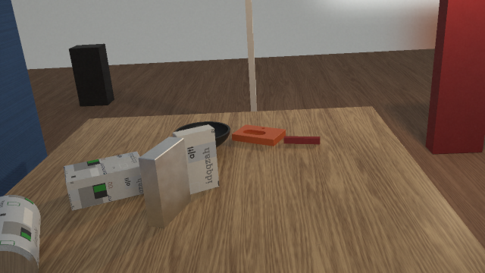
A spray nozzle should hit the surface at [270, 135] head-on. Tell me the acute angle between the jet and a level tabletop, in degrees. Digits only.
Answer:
89
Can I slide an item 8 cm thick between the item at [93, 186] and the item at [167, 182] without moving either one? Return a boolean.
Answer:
False
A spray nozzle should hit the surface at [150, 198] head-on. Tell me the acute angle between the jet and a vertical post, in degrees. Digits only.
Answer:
90
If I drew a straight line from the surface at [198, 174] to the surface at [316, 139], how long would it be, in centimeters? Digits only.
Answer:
25
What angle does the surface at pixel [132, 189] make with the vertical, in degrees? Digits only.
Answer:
0
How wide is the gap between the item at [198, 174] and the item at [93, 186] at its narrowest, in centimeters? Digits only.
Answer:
4
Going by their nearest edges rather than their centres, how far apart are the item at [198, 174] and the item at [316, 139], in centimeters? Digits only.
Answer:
18
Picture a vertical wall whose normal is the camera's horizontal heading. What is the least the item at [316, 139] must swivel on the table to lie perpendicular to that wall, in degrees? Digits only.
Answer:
77
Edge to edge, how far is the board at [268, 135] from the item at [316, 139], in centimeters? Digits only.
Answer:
1
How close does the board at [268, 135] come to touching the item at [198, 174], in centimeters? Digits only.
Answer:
16
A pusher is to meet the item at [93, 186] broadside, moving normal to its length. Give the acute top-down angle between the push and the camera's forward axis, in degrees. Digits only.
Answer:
23
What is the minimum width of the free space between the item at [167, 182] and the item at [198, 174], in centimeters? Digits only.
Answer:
1
